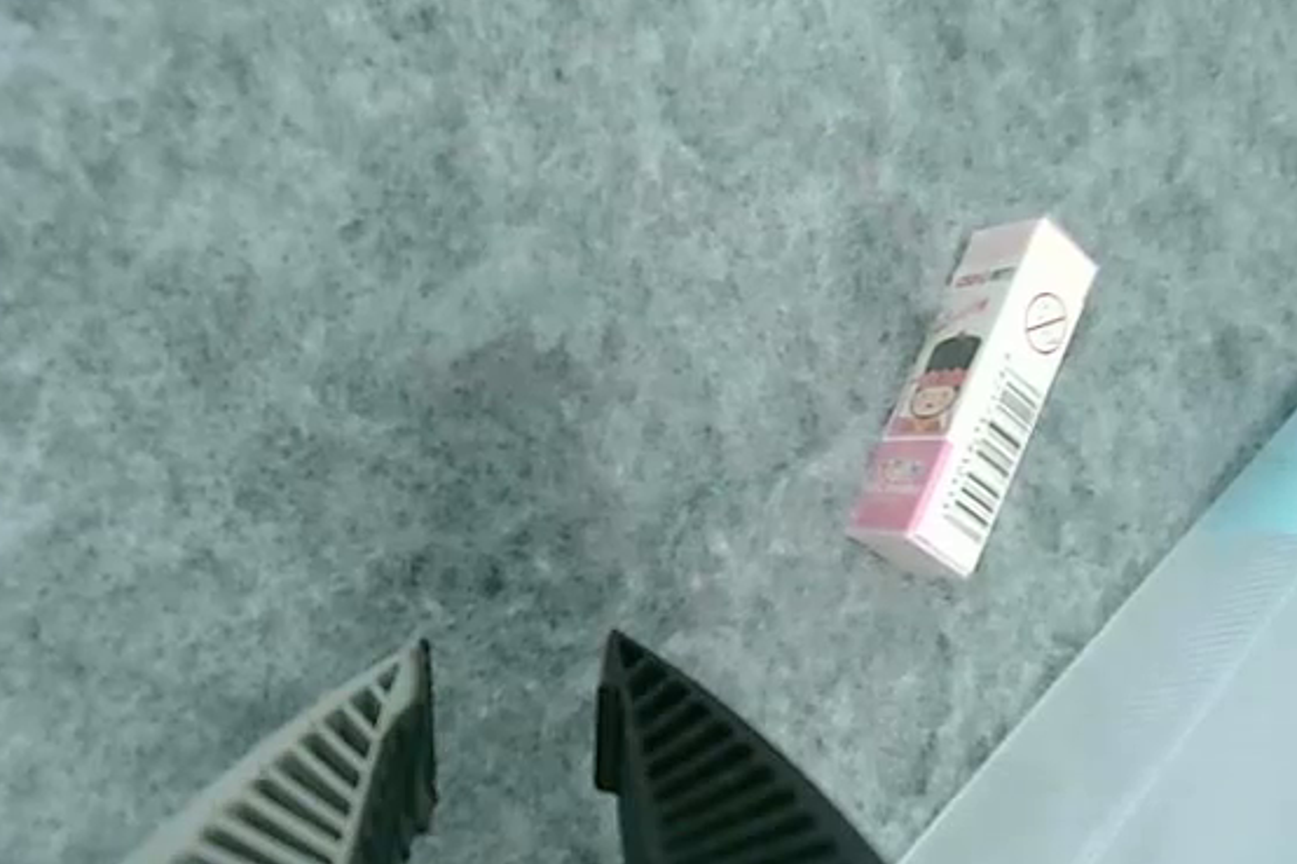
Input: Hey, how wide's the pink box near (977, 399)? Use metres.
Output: 0.025 m.
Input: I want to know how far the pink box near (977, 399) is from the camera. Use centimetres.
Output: 19.9 cm.
